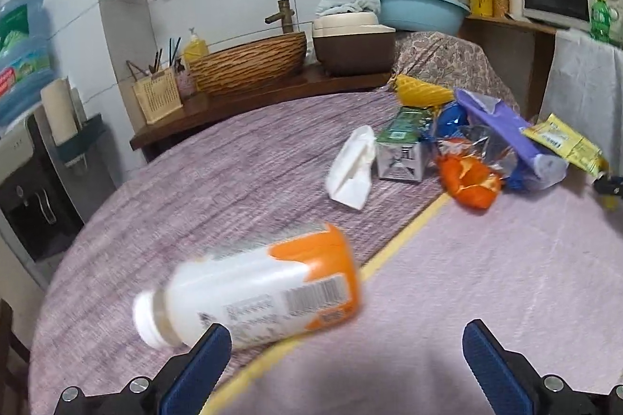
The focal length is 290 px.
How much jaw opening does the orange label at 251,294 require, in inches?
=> ~2.3 inches
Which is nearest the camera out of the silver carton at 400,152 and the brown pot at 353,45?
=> the silver carton
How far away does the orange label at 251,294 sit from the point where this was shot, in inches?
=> ~5.6 inches
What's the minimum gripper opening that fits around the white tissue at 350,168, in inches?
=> ~1.4 inches
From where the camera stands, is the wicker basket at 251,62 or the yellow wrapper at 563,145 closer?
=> the yellow wrapper
